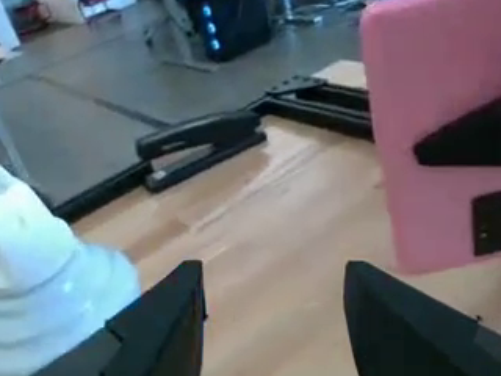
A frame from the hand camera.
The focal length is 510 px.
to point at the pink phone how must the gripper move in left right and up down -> right by 8.1 centimeters, then up by 4.7 centimeters
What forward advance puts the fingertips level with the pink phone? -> 12.3 centimeters
